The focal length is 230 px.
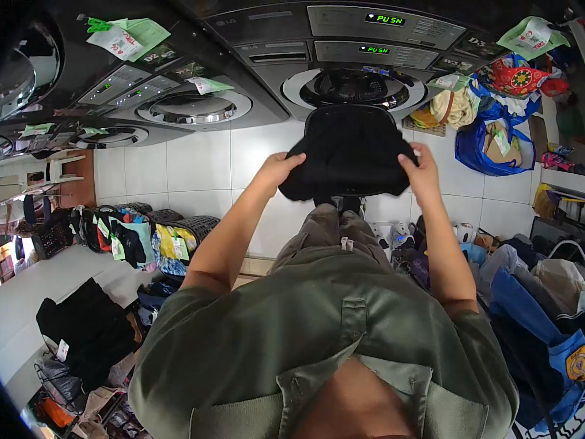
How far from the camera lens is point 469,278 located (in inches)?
11.20

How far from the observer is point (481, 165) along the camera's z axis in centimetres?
91.9

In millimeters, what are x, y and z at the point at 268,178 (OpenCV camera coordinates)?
(-43, -74, 397)

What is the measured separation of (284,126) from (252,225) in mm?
1004

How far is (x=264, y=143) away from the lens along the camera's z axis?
1294 millimetres

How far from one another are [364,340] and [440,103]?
99.9cm

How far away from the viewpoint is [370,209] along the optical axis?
51.89 inches

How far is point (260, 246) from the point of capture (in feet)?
4.941

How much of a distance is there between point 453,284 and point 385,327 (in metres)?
0.192

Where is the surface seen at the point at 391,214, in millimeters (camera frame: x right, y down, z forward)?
(616, -33, 1318)

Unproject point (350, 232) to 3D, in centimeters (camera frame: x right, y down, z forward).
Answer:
(26.9, 6.2, 101.3)

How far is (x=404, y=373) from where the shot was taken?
138 mm

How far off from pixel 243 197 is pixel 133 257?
118.6cm

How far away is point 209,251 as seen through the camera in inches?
13.66

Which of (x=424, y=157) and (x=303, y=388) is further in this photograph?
(x=424, y=157)

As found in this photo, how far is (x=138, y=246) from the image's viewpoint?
1.099 meters

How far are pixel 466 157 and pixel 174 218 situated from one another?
6.443 feet

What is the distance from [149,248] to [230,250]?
112.0 centimetres

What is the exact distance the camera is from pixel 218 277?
0.356 m
